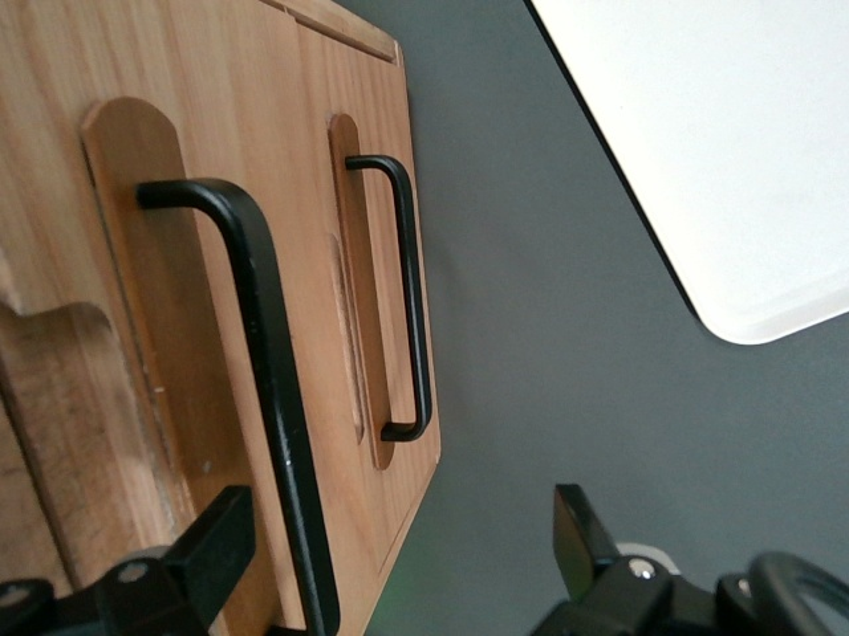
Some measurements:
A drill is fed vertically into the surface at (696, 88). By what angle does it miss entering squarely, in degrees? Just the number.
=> 1
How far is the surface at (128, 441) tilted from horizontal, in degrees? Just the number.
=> 51
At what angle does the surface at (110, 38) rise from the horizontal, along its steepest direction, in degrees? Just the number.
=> 88
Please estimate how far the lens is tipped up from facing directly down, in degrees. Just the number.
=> 25
